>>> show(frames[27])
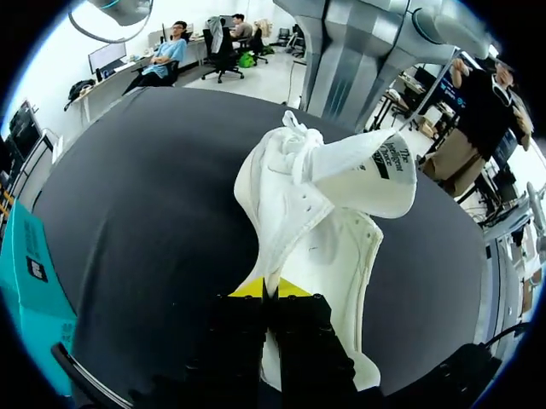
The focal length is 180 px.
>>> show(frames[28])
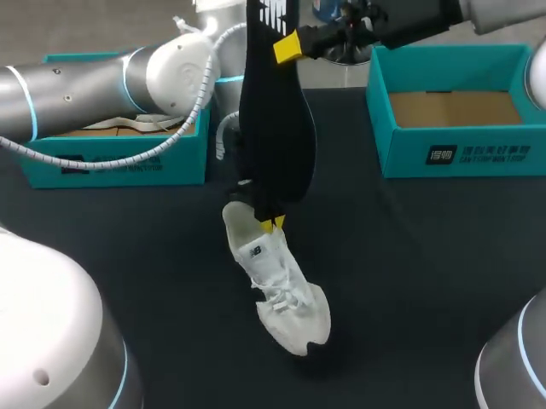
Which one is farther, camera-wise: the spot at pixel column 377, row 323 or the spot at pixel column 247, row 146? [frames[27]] The spot at pixel column 247, row 146
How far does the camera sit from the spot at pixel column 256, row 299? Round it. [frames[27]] Approx. 9 centimetres
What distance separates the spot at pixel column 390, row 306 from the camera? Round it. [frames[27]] Approx. 20 centimetres
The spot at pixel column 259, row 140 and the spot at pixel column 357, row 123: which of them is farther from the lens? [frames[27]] The spot at pixel column 357, row 123
